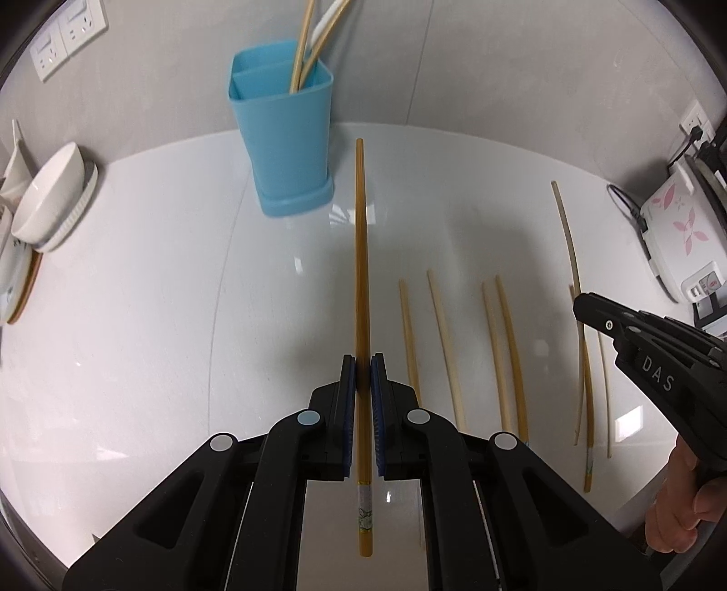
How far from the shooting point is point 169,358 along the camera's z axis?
201 millimetres

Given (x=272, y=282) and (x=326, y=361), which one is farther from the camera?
(x=272, y=282)

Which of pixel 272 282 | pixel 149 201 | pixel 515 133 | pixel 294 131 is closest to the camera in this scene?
pixel 294 131

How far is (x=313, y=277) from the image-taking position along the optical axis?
0.238 m

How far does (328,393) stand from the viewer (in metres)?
0.093

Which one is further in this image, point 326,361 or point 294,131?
point 326,361

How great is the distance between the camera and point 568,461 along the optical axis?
0.186 meters

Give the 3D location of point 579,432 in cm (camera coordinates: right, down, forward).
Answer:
(22.3, 13.5, 19.5)

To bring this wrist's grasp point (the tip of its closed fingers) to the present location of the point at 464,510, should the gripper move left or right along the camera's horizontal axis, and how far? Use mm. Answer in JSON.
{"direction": "right", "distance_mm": 22}

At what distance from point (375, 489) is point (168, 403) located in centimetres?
18.5

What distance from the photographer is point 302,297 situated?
231mm

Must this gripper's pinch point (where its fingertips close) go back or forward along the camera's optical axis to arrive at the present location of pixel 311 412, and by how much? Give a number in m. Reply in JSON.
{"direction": "back", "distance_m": 0.053}

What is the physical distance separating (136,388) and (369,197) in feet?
0.983

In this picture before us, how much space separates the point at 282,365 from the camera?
209mm

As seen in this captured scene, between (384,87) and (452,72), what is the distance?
8.8 centimetres

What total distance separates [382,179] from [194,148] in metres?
0.267

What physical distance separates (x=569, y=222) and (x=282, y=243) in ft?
1.206

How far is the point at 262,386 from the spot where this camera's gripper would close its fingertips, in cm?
10.9

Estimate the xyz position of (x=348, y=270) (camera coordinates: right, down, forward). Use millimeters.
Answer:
(-11, -26, 243)

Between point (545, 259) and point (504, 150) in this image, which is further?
point (504, 150)

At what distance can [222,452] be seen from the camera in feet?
0.197

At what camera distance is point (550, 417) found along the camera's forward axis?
204 mm

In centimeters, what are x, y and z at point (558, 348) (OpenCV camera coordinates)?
(20.1, 4.9, 22.9)

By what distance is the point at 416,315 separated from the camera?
0.762 feet

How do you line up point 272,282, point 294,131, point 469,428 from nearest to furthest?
point 294,131 < point 469,428 < point 272,282

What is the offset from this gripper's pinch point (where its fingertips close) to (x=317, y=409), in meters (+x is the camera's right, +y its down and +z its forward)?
(-0.014, 0.001, -0.046)
